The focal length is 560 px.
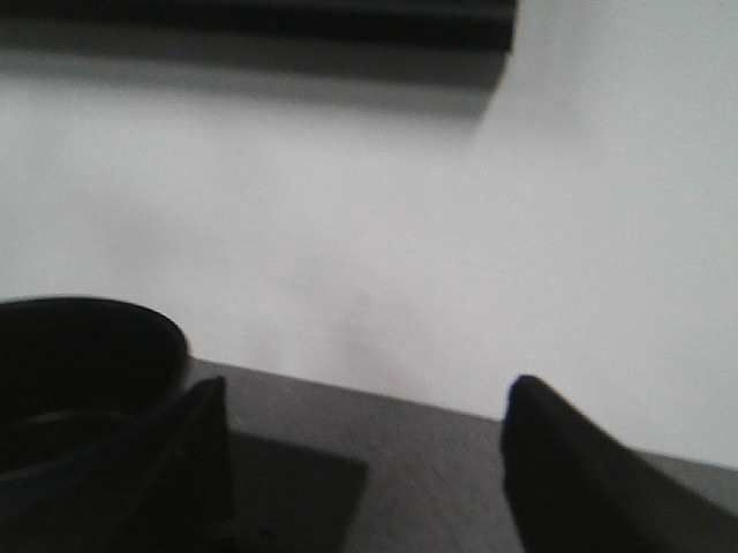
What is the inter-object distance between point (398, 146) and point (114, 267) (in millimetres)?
312

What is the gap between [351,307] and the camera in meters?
0.526

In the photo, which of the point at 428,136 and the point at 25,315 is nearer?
the point at 25,315

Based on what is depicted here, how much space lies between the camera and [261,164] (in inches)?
19.60

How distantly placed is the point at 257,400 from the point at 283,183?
198 millimetres

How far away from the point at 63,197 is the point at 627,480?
591 mm

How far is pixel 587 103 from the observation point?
0.429 meters

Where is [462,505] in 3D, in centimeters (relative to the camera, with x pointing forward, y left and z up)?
(41.3, -6.5, -17.5)

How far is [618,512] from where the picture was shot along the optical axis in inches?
2.60

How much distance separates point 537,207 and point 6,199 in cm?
51.1

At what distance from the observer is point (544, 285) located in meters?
0.480

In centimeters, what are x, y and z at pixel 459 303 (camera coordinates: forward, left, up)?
(50.1, -7.6, -3.5)

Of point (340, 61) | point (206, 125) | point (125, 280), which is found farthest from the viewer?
point (125, 280)

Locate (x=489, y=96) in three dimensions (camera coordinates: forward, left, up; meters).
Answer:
(0.443, -0.091, 0.132)

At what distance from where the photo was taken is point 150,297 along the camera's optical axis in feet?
1.873

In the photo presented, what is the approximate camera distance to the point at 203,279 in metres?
0.551

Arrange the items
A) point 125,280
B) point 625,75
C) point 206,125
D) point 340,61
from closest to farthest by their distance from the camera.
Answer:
point 625,75 < point 340,61 < point 206,125 < point 125,280

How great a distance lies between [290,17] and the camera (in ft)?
1.292

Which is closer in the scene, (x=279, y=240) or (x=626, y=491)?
(x=626, y=491)

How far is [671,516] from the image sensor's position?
64 millimetres

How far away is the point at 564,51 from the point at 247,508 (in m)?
0.399
